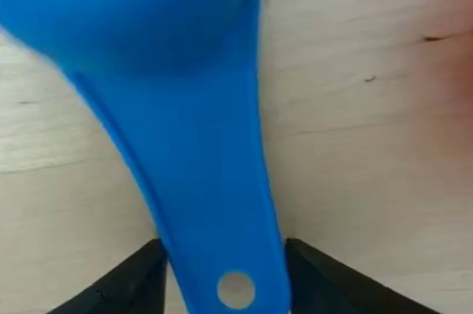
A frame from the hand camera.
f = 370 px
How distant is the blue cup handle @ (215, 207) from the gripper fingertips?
About 0.016 metres.

